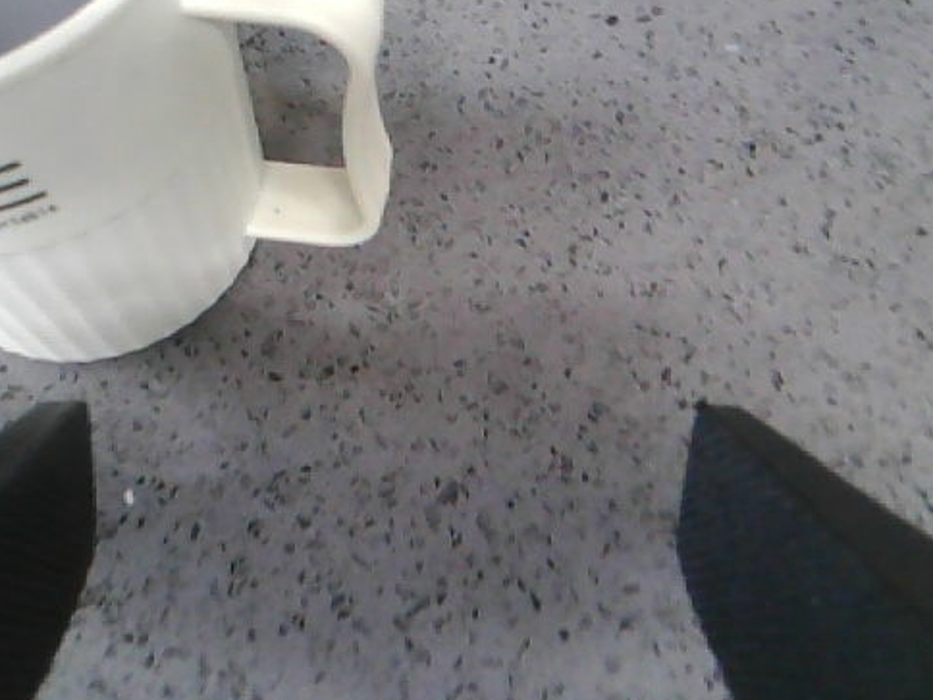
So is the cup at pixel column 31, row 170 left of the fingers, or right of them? left
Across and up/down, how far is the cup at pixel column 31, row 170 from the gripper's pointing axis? 54 mm left, 33 mm up
